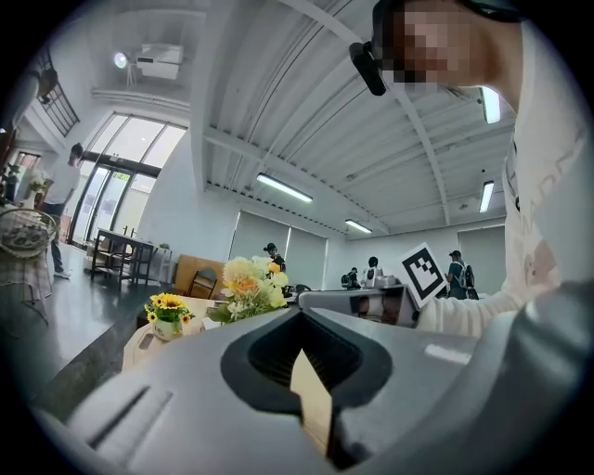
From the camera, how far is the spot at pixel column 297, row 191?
about 2565 millimetres
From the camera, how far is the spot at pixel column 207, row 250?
about 3178 millimetres
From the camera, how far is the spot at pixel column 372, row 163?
about 1997 millimetres
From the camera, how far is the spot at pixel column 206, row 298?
about 2795 millimetres
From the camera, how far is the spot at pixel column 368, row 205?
about 3271 millimetres
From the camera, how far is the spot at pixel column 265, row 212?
about 4107 millimetres
